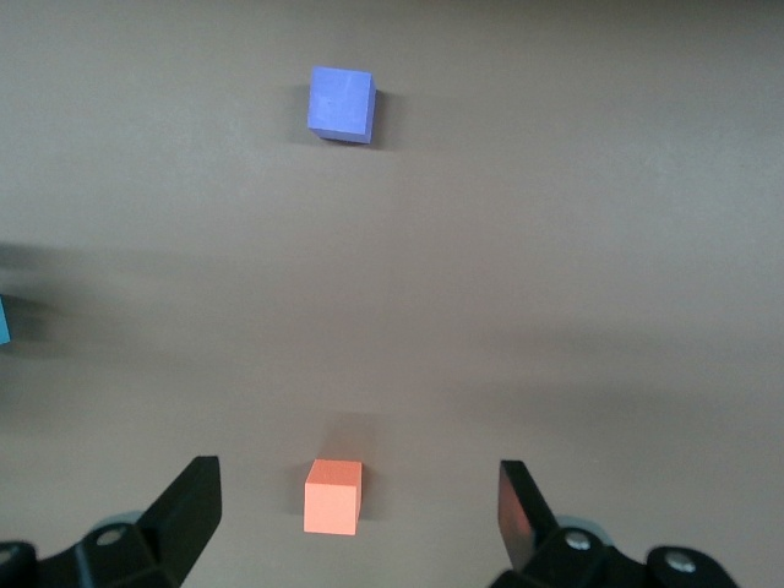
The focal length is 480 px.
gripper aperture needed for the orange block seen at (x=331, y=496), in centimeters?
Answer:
A gripper closing on the orange block seen at (x=331, y=496) needs an opening of about 7 cm.
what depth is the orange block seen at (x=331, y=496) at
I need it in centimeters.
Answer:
The range from the camera to the orange block seen at (x=331, y=496) is 55 cm.
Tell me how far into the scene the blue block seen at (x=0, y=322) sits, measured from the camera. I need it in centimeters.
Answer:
From where the picture was taken, the blue block seen at (x=0, y=322) is about 58 cm away.
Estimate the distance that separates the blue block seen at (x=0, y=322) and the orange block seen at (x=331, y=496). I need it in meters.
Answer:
The actual distance between the blue block seen at (x=0, y=322) and the orange block seen at (x=331, y=496) is close to 0.46 m.
